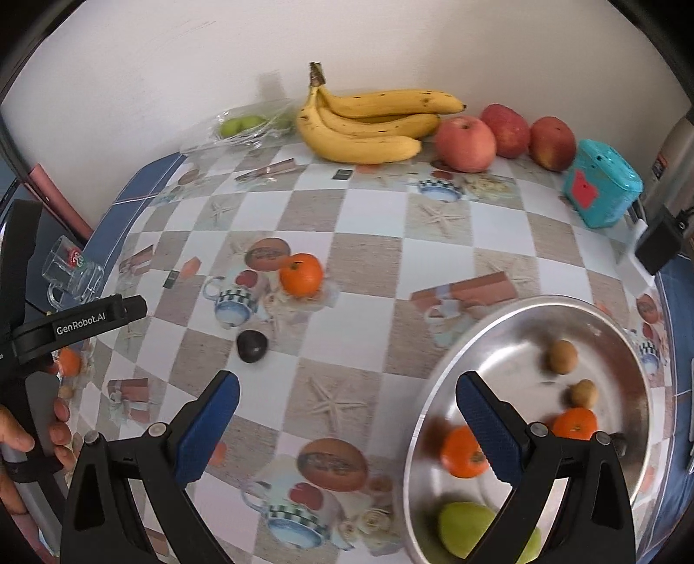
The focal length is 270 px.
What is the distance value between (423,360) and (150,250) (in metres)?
0.38

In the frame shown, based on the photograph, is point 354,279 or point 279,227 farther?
point 279,227

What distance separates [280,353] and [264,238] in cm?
12.8

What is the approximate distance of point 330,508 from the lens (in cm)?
14.7

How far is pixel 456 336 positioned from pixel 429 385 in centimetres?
5.9

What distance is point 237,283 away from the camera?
0.25 m

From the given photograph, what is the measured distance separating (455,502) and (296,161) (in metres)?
0.41

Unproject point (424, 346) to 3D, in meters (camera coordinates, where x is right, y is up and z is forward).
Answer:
(0.059, -0.037, 0.193)

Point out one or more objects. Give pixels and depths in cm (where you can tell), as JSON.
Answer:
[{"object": "teal box", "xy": [600, 188]}, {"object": "round tray", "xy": [512, 321], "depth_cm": 15.9}, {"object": "wall", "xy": [173, 57]}, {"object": "glossy printed tablecloth", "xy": [359, 269], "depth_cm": 23.2}]

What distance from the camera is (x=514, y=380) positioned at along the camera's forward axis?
0.17 meters

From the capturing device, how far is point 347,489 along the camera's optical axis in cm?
15.4

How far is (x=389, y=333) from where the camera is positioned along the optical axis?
0.664 feet

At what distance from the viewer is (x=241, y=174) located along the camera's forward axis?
13.46 inches

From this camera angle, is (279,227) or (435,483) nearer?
(435,483)

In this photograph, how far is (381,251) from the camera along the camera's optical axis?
23.5 cm

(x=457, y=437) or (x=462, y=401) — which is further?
(x=457, y=437)

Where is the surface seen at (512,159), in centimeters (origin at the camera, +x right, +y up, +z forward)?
(22.8, 19.0, 27.4)

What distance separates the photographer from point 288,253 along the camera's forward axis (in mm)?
254
